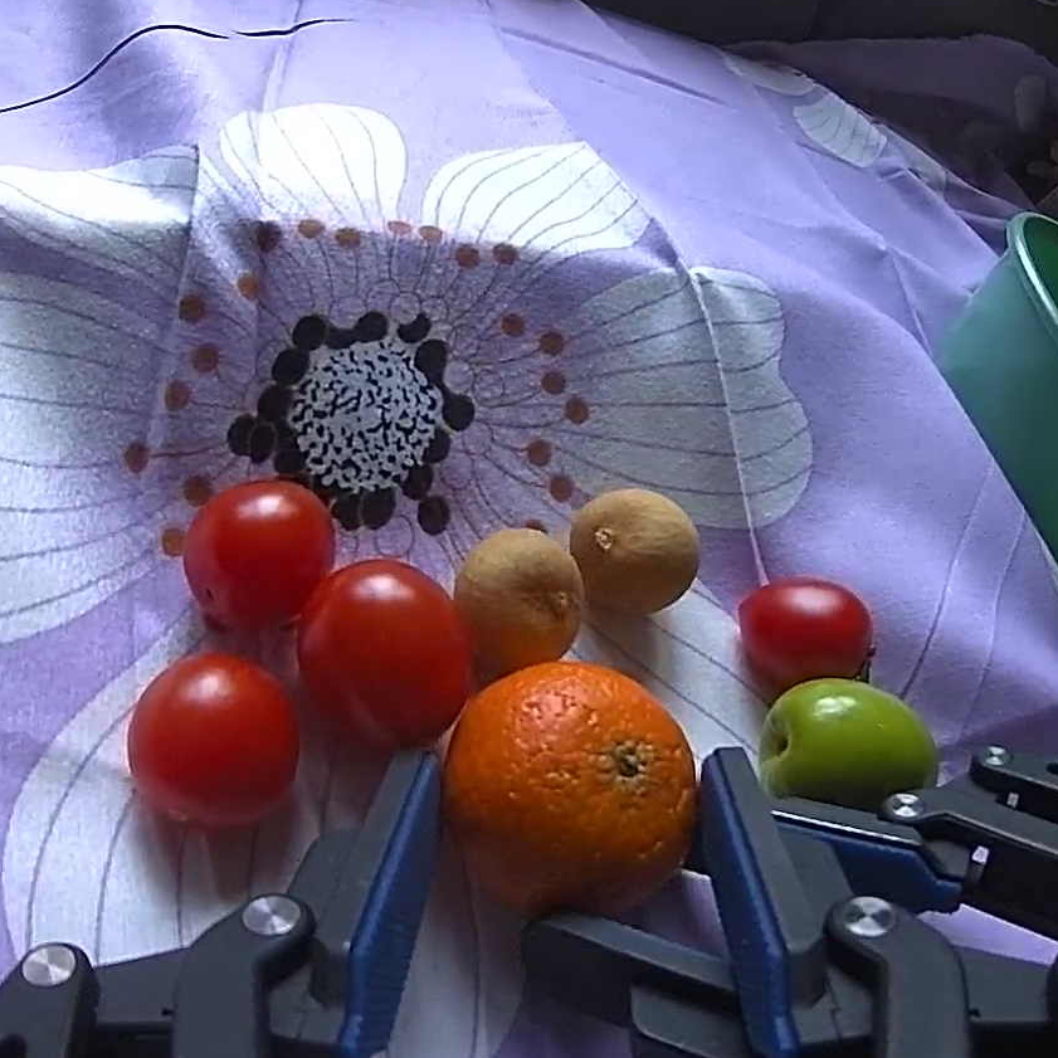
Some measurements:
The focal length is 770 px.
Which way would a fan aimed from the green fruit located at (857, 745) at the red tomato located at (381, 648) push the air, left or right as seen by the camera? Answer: left
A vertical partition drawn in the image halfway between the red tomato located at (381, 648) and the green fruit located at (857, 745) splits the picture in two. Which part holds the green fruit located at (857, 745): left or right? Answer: right
